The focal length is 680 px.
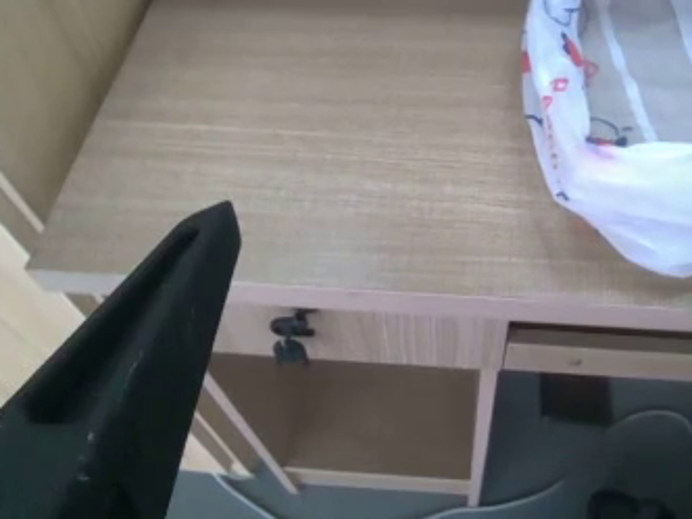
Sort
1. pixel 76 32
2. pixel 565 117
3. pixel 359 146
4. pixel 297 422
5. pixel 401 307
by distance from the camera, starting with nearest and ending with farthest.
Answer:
pixel 565 117
pixel 401 307
pixel 359 146
pixel 76 32
pixel 297 422

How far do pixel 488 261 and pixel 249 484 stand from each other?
0.775m

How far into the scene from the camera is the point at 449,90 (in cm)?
52.6

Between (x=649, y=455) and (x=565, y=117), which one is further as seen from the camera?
(x=649, y=455)

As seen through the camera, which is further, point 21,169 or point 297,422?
point 297,422

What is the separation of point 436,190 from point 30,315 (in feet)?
1.243

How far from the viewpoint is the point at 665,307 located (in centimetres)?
40.9

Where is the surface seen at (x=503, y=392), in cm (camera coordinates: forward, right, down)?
(111.4, 26.2, 22.1)

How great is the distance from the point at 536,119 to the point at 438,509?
73.8 centimetres

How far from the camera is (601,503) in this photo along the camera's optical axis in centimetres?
98.3

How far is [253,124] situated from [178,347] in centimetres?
43.7

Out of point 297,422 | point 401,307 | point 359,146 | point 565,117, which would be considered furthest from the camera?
point 297,422

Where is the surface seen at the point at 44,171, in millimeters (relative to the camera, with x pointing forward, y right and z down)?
(529, -214, -63)

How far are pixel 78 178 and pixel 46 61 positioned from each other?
8.7 cm

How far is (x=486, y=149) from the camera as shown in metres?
0.491

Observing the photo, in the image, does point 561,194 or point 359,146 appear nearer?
point 561,194

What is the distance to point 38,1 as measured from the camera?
0.503m

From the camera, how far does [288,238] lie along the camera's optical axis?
0.464 m

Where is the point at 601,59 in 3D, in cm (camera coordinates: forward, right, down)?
(52.7, 20.5, -16.0)

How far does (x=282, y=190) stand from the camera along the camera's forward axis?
1.597 feet

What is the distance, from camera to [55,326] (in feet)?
2.124

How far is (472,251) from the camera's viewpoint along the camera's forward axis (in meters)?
0.445

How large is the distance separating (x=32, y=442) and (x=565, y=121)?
372mm
